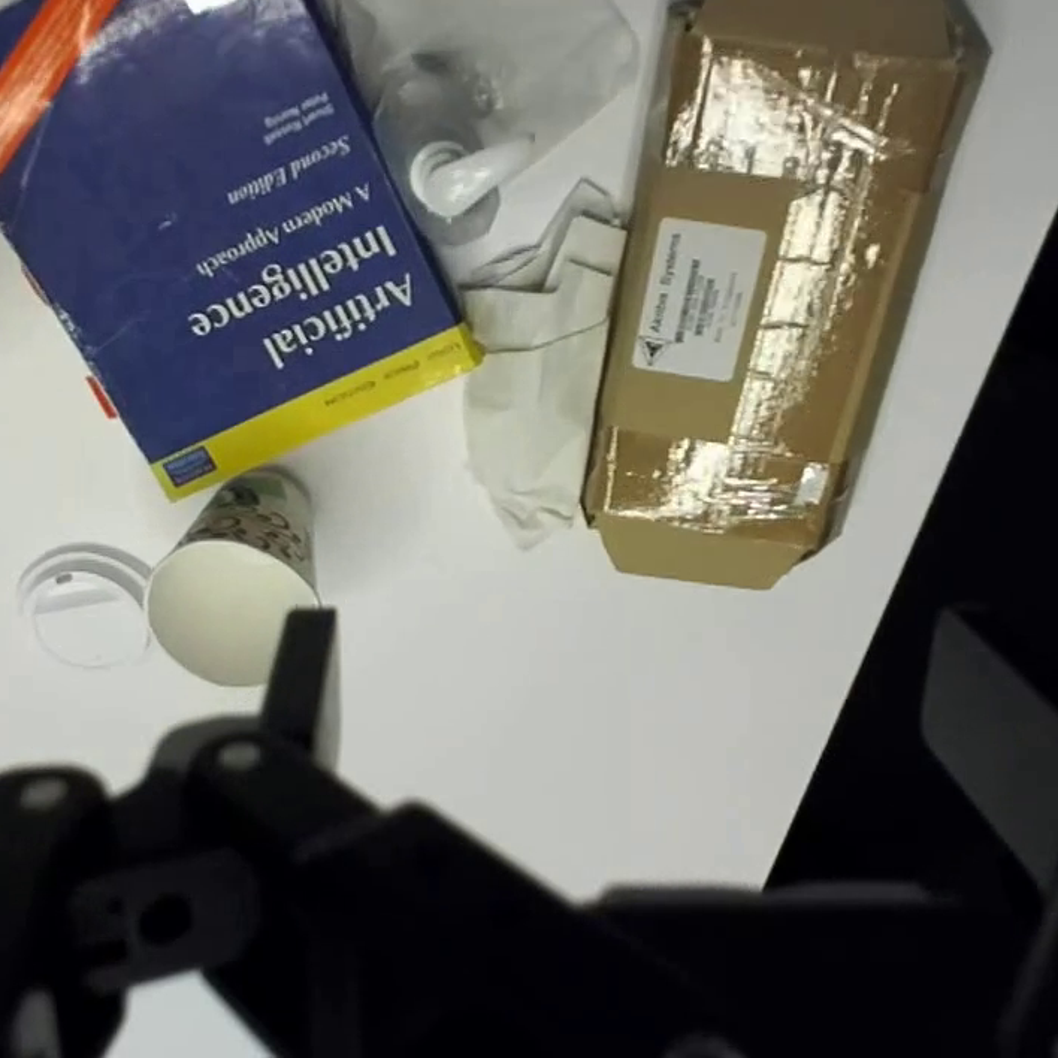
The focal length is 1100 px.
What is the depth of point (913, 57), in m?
0.487
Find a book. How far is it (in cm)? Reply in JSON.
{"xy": [192, 227], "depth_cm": 52.8}
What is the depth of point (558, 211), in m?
0.573
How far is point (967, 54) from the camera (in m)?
0.503
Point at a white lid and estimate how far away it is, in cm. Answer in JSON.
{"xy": [85, 611], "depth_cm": 66.0}
